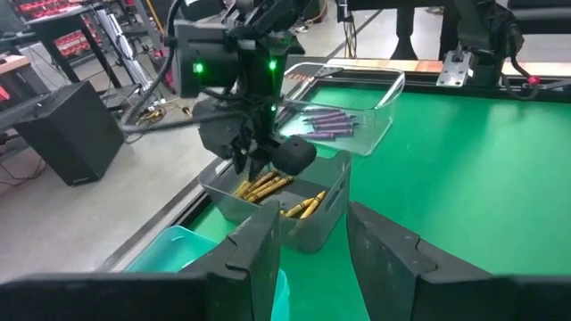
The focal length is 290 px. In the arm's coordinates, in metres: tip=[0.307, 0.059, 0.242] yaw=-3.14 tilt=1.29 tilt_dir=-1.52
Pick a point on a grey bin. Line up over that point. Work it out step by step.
Grey bin: pixel (326, 176)
Going straight down, the gripper lands: below the picture
Error right in the picture ≈ 0.014 m
Error up in the picture ≈ 0.277 m
Picture right, in the arm's axes = (cos(yaw), sin(yaw)) = (cos(-3.14), sin(-3.14)) = (-1.000, -0.002)
Picture up, in the arm's axes = (-sin(yaw), cos(yaw)) = (0.002, -1.000)
Move = error right × picture right + error up × picture up = 0.014 × (-1.000, -0.002) + 0.277 × (0.002, -1.000) = (-0.013, -0.277) m
Target = tip + move = (0.307, 0.059) + (-0.013, -0.277) = (0.294, -0.218) m
Length of the move = √((-0.013)² + (-0.277)²) = 0.277 m
Lined up already (within 0.02 m)? 0.277 ≥ 0.02, so no
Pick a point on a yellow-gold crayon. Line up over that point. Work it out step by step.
Yellow-gold crayon: pixel (268, 191)
Going straight down, the gripper lands: below the picture
Error right in the picture ≈ -0.081 m
Error up in the picture ≈ 0.278 m
Picture right, in the arm's axes = (cos(yaw), sin(yaw)) = (cos(-3.14), sin(-3.14)) = (-1.000, -0.002)
Picture up, in the arm's axes = (-sin(yaw), cos(yaw)) = (0.002, -1.000)
Move = error right × picture right + error up × picture up = -0.081 × (-1.000, -0.002) + 0.278 × (0.002, -1.000) = (0.082, -0.278) m
Target = tip + move = (0.307, 0.059) + (0.082, -0.278) = (0.389, -0.219) m
Length of the move = √(0.082² + (-0.278)²) = 0.290 m
Lined up already (within 0.02 m)? 0.290 ≥ 0.02, so no
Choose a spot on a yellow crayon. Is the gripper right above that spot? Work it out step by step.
Yellow crayon: pixel (304, 204)
Going straight down, the gripper lands: below the picture
Error right in the picture ≈ -0.024 m
Error up in the picture ≈ 0.237 m
Picture right, in the arm's axes = (cos(yaw), sin(yaw)) = (cos(-3.14), sin(-3.14)) = (-1.000, -0.002)
Picture up, in the arm's axes = (-sin(yaw), cos(yaw)) = (0.002, -1.000)
Move = error right × picture right + error up × picture up = -0.024 × (-1.000, -0.002) + 0.237 × (0.002, -1.000) = (0.024, -0.237) m
Target = tip + move = (0.307, 0.059) + (0.024, -0.237) = (0.331, -0.178) m
Length of the move = √(0.024² + (-0.237)²) = 0.238 m
Lined up (within 0.02 m)? 0.238 ≥ 0.02, so no
